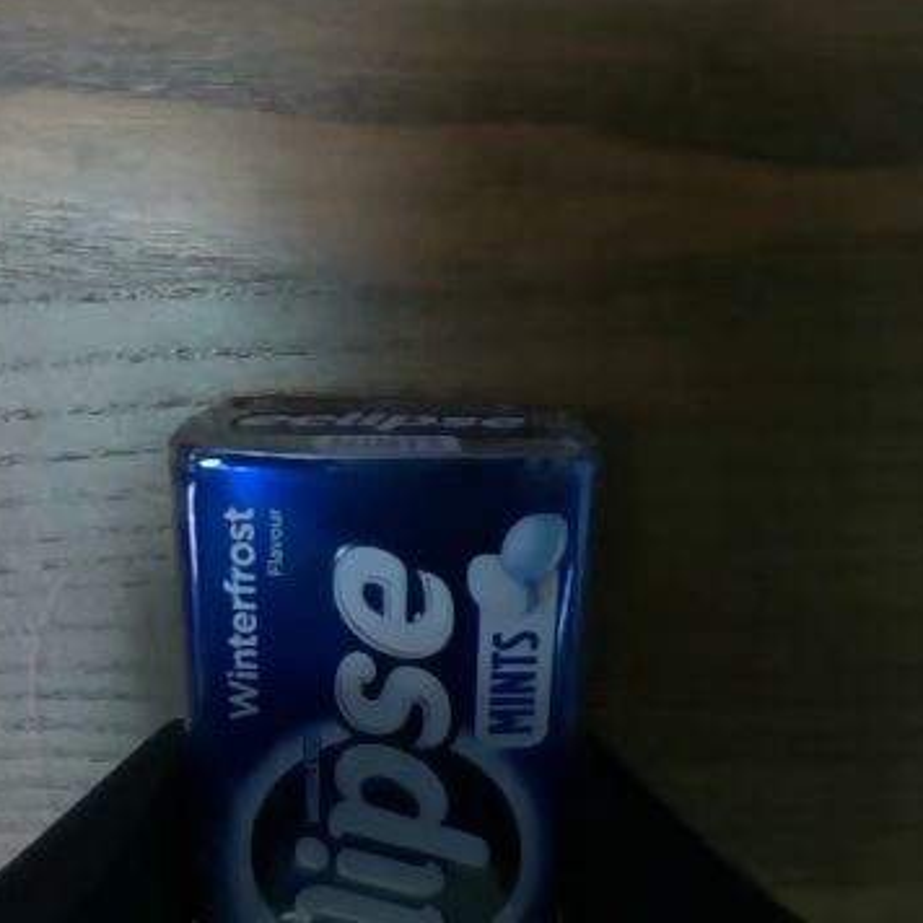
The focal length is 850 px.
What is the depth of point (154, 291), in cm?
9.6
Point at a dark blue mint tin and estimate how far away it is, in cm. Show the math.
Position in the image: (385, 519)
Opposite edges: (190, 661), (579, 661)
Span in pixels = 579 - 190 = 389 px
Actual span ≈ 3.7 cm
Distance = focal length * actual span / span in pixels = 850 * 3.7 / 389 = 8.1 cm
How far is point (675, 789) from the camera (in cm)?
11.1
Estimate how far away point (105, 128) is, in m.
0.092
